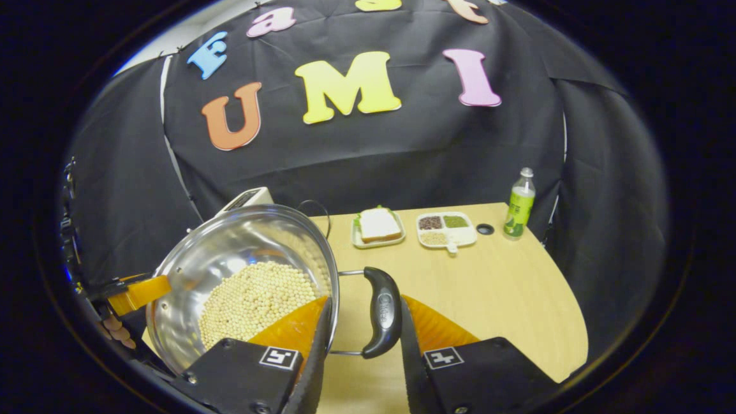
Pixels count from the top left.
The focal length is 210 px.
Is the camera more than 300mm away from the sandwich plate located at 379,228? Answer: yes
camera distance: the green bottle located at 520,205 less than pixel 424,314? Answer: no
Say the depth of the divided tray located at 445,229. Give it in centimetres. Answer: Around 52.9cm.
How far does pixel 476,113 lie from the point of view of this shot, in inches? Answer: Somewhere near 23.7in.
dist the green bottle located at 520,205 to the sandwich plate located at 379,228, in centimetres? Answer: About 37.9cm.
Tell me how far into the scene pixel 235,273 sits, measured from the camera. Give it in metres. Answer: About 0.218m.
